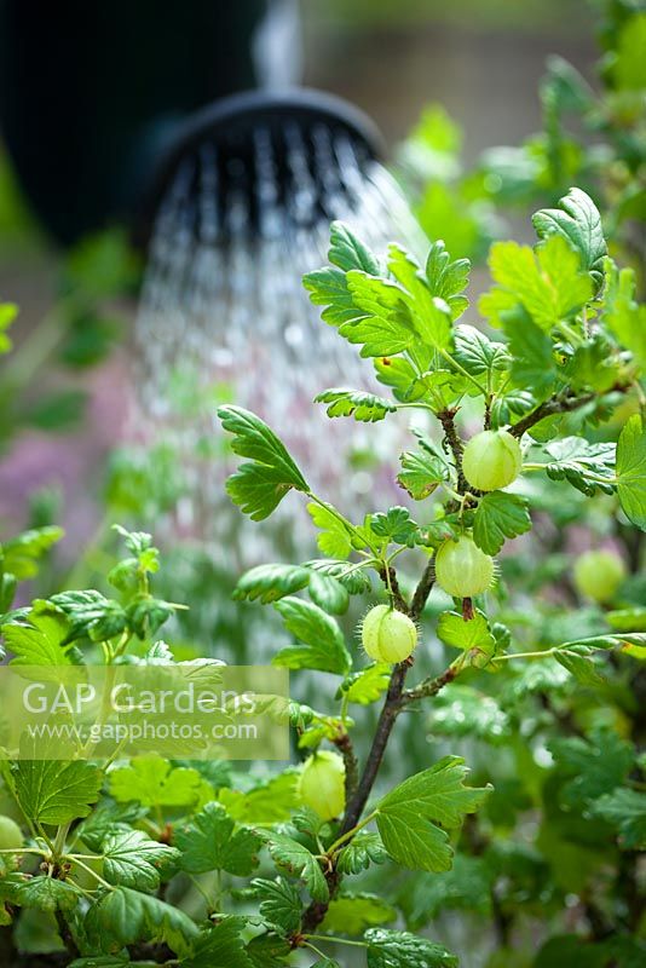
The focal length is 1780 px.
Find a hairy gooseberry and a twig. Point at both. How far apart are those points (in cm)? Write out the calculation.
Hairy gooseberry: at (323, 784), depth ≈ 56.3 cm
Twig: at (378, 743), depth ≈ 54.5 cm
Difference in the image plane ≈ 2.3 cm
Depth difference = 56.3 − 54.5 = 1.8 cm
Distance = √(difference in the image plane² + depth difference²) = √(2.3² + 1.8²) = 2.9 cm
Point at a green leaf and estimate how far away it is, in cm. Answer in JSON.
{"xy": [426, 814], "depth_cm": 52.2}
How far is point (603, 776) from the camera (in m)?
0.646
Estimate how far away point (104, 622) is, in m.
0.509
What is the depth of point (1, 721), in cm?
55.9
